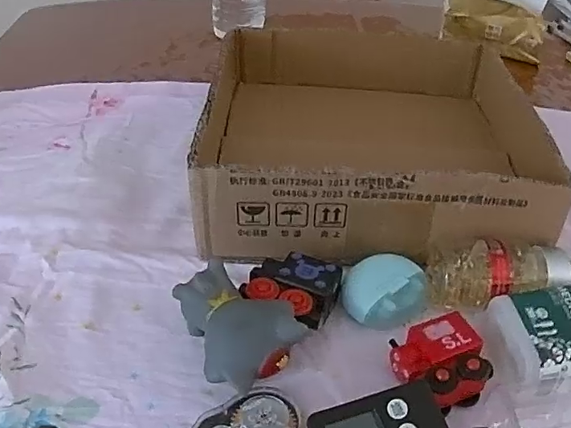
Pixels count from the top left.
Q1. Splitting the picture with one vertical line so the blue egg at pixel [385, 290] and the black toy car land on different sides, which side gets the black toy car: right or left?
A1. left

Q2. Say the blue egg at pixel [385, 290] is blown rightward. Does it drift toward the edge or the middle of the image?
A2. the edge

Q3. With y measured downward from the top of the image, whose center has the lower y number, the black toy car or the red toy train?
A3. the black toy car

Q4. If each half of the frame held a separate inventory, which half's inventory, left or right, would contain the red toy train?
A4. right

Q5. To crop away whatever lies beyond the grey toy animal, on the side opposite the red toy train, which edge of the image would you trim, left or right?
A5. left

